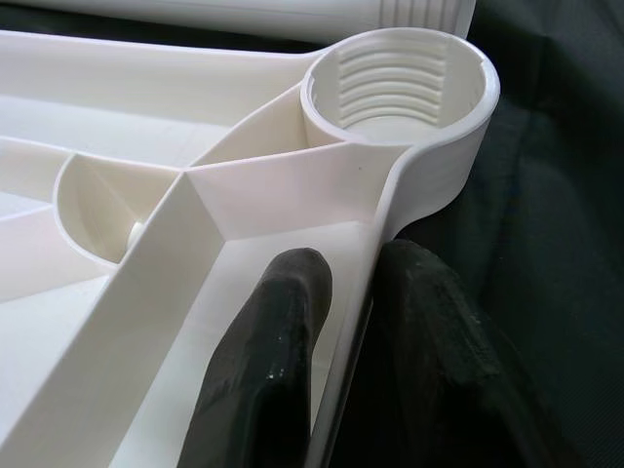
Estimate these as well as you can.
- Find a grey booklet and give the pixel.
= Not found.
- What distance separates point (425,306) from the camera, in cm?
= 6.6
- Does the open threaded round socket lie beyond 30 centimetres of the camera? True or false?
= False.
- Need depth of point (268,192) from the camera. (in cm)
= 12.0
